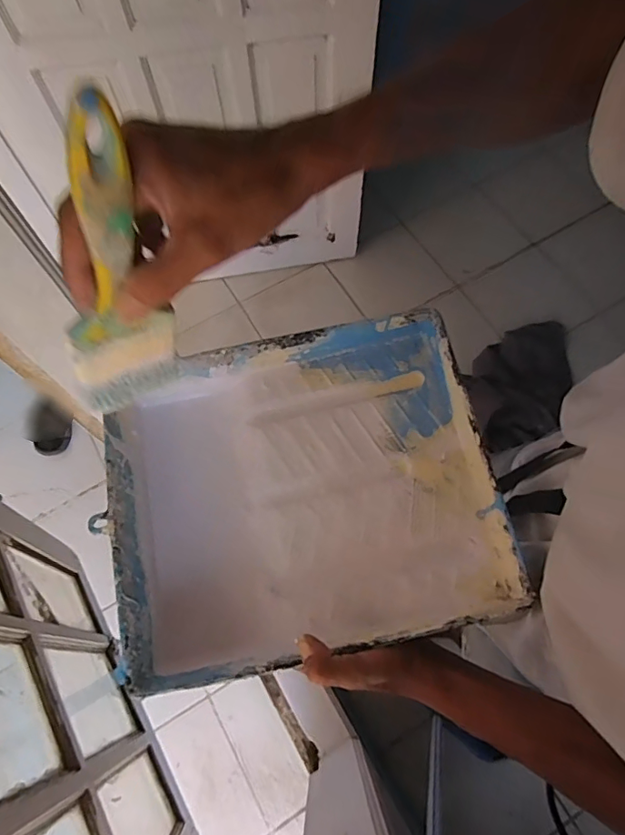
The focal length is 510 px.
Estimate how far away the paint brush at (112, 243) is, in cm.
26.6
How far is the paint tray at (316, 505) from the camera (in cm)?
49.3
